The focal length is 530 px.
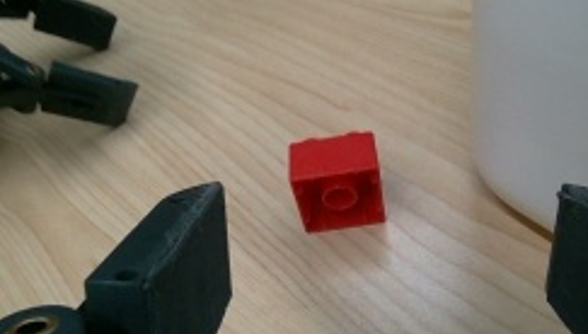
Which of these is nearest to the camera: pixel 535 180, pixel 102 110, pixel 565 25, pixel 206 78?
pixel 565 25

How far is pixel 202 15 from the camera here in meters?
0.340

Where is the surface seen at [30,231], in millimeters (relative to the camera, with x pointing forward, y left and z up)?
(240, 114, -29)

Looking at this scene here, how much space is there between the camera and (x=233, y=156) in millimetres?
246

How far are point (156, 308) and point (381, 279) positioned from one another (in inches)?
4.92

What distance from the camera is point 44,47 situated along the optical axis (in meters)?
0.352

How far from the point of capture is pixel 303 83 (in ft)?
0.890

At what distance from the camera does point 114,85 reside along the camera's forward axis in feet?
0.854

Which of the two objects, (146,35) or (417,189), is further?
(146,35)

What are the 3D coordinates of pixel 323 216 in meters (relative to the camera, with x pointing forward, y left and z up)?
(0.201, -0.012, -0.019)

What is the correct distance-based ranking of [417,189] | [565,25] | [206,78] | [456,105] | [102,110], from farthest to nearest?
[206,78] > [102,110] > [456,105] > [417,189] > [565,25]

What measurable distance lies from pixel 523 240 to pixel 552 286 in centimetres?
9.0

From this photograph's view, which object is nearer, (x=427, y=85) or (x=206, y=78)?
(x=427, y=85)

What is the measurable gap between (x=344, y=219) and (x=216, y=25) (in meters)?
0.179

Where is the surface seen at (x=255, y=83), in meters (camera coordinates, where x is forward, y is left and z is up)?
(0.280, 0.019, 0.043)

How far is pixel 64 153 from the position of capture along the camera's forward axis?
27.3cm

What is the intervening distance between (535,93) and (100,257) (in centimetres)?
17.5

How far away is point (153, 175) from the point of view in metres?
0.248

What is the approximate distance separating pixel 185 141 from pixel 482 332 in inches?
6.42

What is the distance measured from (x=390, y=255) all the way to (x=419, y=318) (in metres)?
0.027

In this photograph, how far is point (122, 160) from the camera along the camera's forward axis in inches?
10.22

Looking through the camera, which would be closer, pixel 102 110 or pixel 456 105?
pixel 456 105

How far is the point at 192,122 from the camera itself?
26.9 cm
